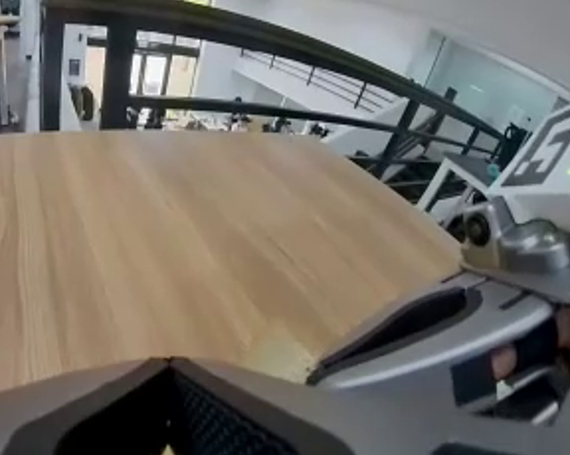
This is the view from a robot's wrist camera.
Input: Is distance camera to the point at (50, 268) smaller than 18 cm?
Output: No.
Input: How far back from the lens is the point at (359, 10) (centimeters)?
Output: 536.9 cm.
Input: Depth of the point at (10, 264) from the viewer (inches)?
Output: 7.9 in.
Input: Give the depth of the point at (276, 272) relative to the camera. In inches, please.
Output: 14.4 in.
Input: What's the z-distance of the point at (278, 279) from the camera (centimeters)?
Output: 35.5 cm.
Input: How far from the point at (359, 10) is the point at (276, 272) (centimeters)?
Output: 676.2 cm.
